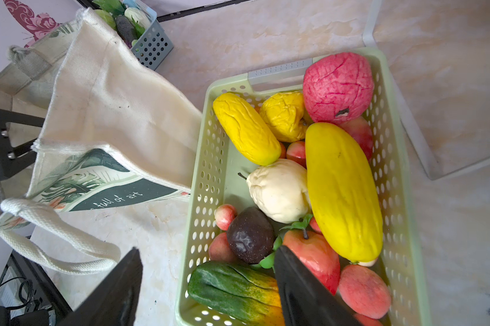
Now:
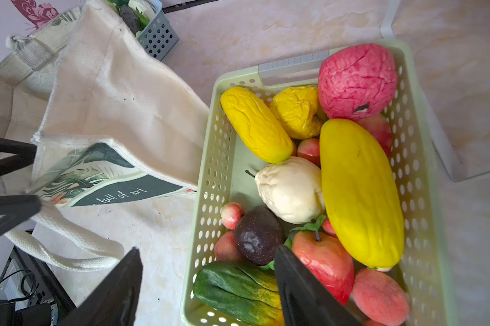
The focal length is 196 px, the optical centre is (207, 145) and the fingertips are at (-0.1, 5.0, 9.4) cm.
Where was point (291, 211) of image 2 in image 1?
[280, 210]
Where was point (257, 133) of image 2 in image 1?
[247, 137]
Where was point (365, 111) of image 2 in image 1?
[345, 115]
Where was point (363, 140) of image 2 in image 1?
[344, 142]
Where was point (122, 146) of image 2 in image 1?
[118, 152]
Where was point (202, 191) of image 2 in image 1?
[195, 193]
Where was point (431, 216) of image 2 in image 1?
[405, 212]
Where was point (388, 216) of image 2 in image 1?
[367, 213]
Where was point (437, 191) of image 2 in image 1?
[410, 188]
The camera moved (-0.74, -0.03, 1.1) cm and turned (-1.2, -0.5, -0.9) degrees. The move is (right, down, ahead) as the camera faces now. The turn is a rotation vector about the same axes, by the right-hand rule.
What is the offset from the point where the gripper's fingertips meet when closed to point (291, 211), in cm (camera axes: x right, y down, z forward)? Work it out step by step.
Match in image 1: (280, 210)
Lens distortion: small
With the camera's turn undone = (280, 210) rotated by (1.2, 0.5, 0.9) degrees = (280, 207)
Parallax in x = 280 - 291 = -11 px
Pixels from centre = 280 - 207 = 73 px
Depth = (focal length * move right - pixels from centre * move ahead) / parallax = (196 * (-0.74) - 73 * 1.1) / (-11) = (-145.04 - 80.3) / (-11) = -225.34 / (-11) = 20.5 cm
Right of the camera: about 8.8 cm
Down from the camera: about 6.4 cm
Offset = (right, down, depth) - fingertips = (8.8, 6.4, 20.5) - (-0.1, 5.0, 9.4) = (8.9, 1.4, 11.1) cm
Would the fingertips close on that exact spot? no
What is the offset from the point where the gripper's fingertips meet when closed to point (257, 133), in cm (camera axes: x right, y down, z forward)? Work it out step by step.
Match in image 1: (247, 137)
Lens distortion: small
With the camera's turn undone = (247, 137) rotated by (1.2, 0.5, 0.9) degrees = (249, 134)
Parallax in x = 249 - 257 = -8 px, too small to triangulate
Depth: about 22.8 cm
Right of the camera = (x - centre x) * depth / focal length = (257 - 207) * 22.8 / 196 = 5.8 cm
Down from the camera = (y - centre y) * depth / focal length = (133 - 145) * 22.8 / 196 = -1.4 cm
Offset = (right, down, depth) - fingertips = (5.8, -1.4, 22.8) - (-0.1, 5.0, 9.4) = (5.9, -6.4, 13.4) cm
Would the fingertips close on that exact spot? no
